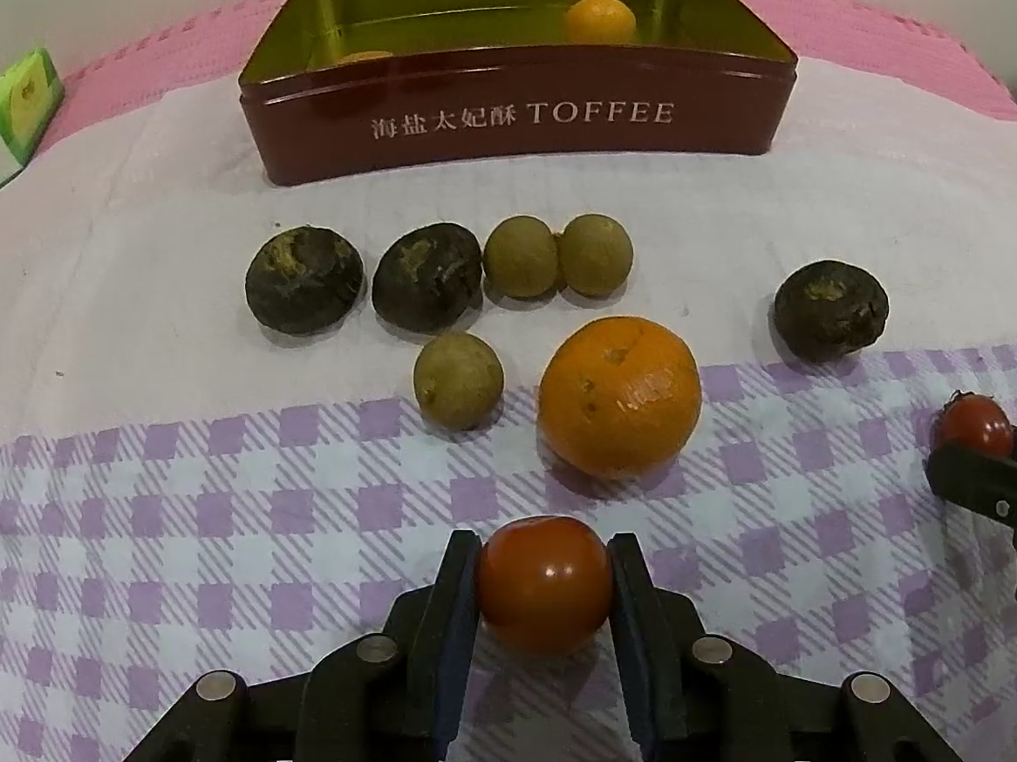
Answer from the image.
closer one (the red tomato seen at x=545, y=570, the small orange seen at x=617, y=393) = The red tomato
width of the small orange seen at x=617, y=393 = 39 millimetres
